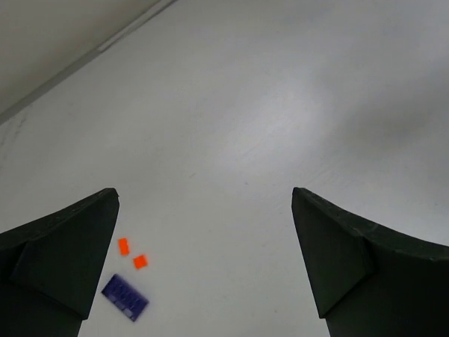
> In 3D, how far are the fingertips from the small orange brick located at column 140, row 261 in cm? A rough figure will do. Just the number.
33
